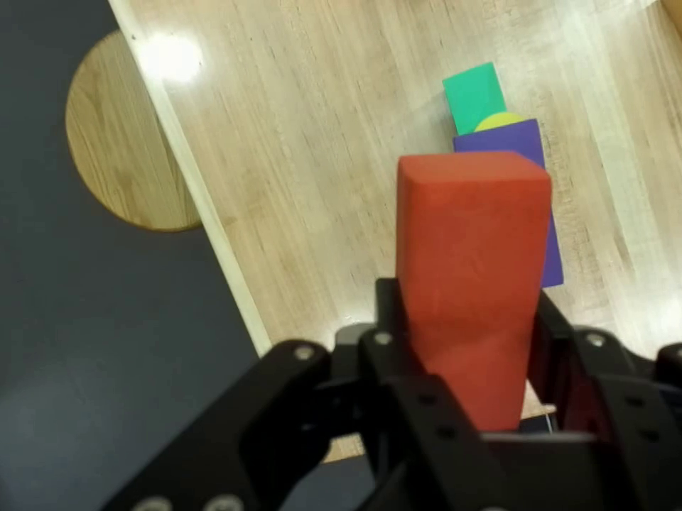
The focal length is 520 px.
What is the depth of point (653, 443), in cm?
8.4
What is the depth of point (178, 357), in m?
1.77
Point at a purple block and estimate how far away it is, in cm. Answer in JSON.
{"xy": [502, 139], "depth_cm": 23.0}
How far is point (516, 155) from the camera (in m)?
0.15
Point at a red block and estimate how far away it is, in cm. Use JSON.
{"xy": [473, 262], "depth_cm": 13.4}
